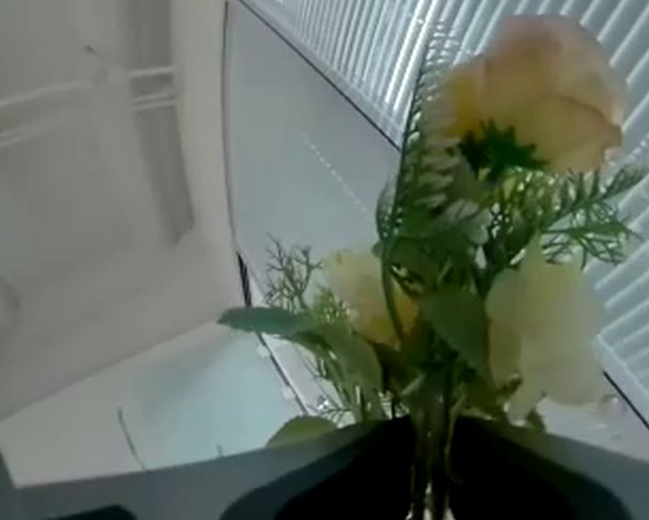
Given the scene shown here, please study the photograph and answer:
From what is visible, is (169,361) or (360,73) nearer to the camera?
(360,73)

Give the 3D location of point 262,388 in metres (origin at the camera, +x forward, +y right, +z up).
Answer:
(2.147, -0.436, -0.834)

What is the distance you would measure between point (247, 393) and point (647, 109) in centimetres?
233.6

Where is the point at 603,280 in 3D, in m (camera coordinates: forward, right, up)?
(0.241, 0.277, -0.022)

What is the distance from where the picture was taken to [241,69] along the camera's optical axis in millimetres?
980

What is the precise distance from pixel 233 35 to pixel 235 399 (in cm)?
196.6

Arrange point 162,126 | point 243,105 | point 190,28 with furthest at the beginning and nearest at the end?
point 162,126 > point 190,28 > point 243,105

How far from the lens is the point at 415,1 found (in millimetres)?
341

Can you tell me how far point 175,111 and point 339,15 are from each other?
1.779 m

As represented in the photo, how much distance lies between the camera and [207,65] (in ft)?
4.109

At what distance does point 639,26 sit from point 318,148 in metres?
0.609

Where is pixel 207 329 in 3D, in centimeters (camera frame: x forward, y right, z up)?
(237.8, -84.3, -47.8)

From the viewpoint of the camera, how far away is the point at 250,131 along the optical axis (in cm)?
105.8

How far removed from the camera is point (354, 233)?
0.671m

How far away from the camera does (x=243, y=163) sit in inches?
48.14

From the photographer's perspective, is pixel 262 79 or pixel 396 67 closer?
pixel 396 67

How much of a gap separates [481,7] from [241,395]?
2289 millimetres

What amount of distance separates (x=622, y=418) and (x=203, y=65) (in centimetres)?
170.0

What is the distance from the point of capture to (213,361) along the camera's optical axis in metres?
2.242

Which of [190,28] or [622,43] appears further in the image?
[190,28]

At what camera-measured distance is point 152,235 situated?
2448 millimetres

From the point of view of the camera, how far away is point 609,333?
0.249 m

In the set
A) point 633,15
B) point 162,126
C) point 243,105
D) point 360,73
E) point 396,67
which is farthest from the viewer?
point 162,126
